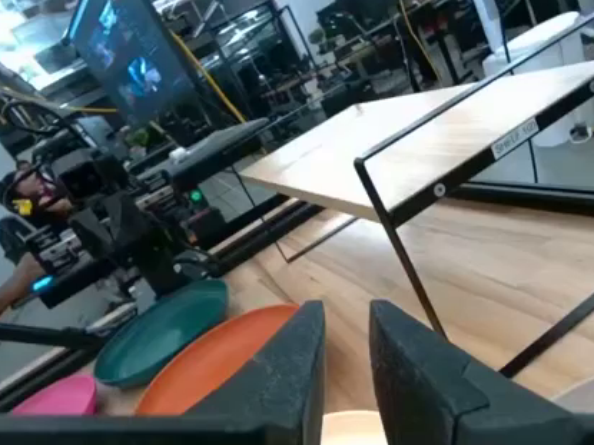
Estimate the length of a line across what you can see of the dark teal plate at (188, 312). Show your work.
Actual size ≈ 19.2 cm
Opposite edges: (102, 383), (222, 281)
Size in pixels = √((222 − 102)² + (383 − 281)²) = 157 px
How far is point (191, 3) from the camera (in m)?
3.830
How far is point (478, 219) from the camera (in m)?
0.508
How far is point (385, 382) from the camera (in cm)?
9.0
